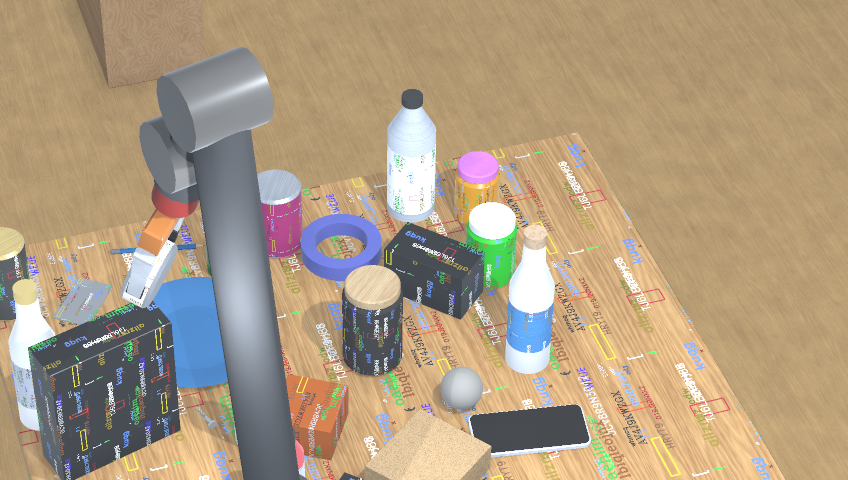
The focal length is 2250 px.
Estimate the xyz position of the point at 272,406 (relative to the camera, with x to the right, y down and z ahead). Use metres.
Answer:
(-0.165, 0.182, 2.453)

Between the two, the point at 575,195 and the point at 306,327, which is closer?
the point at 306,327

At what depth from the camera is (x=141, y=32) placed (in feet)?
15.138

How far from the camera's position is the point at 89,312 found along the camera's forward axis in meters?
3.112

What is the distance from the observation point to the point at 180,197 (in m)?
2.459

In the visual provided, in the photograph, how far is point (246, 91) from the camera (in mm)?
2236

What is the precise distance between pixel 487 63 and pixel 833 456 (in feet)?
4.115

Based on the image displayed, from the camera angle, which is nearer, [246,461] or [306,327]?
[246,461]

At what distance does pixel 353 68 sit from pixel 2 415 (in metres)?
1.175

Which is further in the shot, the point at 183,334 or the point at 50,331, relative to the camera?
the point at 183,334

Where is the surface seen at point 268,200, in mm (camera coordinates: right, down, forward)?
(-216, -55, 3126)

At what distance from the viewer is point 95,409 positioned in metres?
2.830

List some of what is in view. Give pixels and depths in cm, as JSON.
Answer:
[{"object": "box", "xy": [436, 269], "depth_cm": 307.5}]

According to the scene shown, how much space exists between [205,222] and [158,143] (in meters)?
0.118

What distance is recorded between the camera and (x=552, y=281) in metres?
2.959

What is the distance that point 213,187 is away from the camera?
7.509 ft

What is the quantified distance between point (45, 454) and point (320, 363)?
392 millimetres

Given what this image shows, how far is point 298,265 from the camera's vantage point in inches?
125.59
